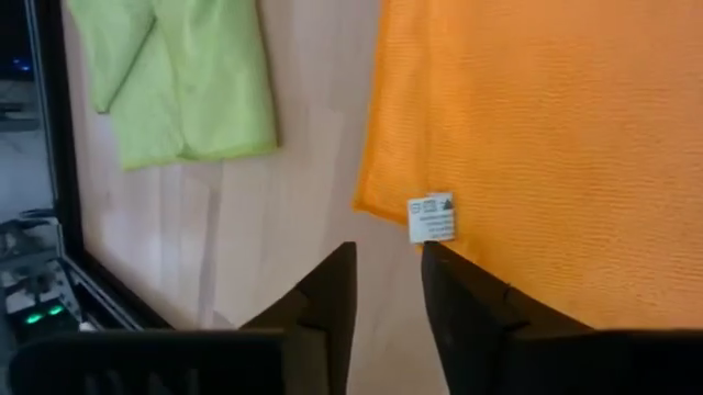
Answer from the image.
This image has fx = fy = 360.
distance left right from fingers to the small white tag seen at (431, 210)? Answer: 2.5cm right.
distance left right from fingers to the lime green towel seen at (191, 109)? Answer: 12.2cm left.
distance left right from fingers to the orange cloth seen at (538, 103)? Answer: 6.1cm right.
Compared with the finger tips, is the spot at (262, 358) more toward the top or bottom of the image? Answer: The spot at (262, 358) is nearer the bottom of the image than the finger tips.
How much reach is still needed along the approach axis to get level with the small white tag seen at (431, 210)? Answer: It's 5.9cm.
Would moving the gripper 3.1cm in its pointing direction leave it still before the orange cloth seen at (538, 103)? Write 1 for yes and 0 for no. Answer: 1
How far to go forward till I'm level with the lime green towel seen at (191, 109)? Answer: Close to 15.1cm.
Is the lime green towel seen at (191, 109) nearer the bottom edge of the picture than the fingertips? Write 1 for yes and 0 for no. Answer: 0.
